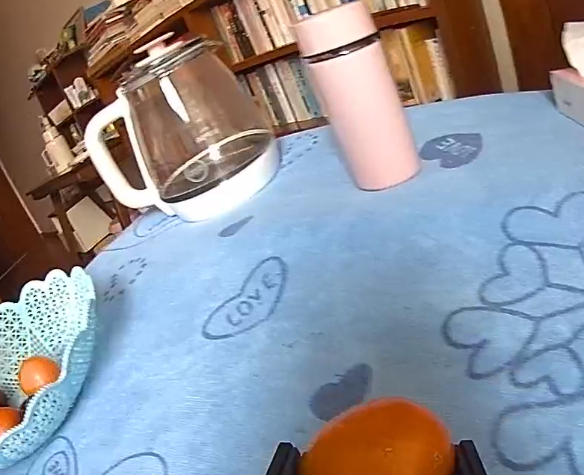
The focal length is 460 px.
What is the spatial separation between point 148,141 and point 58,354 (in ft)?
0.794

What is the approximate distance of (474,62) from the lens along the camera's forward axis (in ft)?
3.339

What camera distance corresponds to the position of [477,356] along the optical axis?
0.204m

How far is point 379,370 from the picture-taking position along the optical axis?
0.737 feet

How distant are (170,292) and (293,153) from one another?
0.808 ft

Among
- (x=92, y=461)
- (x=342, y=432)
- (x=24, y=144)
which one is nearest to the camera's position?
(x=342, y=432)

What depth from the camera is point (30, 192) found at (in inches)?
106.33

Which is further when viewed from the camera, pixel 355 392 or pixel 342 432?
pixel 355 392

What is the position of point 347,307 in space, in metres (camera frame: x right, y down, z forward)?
(0.034, 0.042, 0.278)

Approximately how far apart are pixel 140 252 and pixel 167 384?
0.767 feet

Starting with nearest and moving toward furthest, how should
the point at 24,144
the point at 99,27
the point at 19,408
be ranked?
the point at 19,408, the point at 99,27, the point at 24,144

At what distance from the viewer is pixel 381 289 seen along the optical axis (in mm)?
278

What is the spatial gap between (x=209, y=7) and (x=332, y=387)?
4.752 ft

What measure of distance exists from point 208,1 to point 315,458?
147.4cm

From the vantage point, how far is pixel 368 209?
0.370m

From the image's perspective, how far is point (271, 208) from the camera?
0.444m

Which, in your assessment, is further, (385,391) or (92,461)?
(92,461)

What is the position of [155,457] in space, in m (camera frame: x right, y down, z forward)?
(-0.084, 0.121, 0.237)

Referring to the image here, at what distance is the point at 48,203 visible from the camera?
178.12 inches

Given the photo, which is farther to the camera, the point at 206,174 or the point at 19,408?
the point at 206,174

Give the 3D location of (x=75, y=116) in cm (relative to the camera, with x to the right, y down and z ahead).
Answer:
(-125.1, -74.2, 239.3)

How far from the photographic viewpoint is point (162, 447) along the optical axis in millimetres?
241

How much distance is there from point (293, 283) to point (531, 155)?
22.2 cm
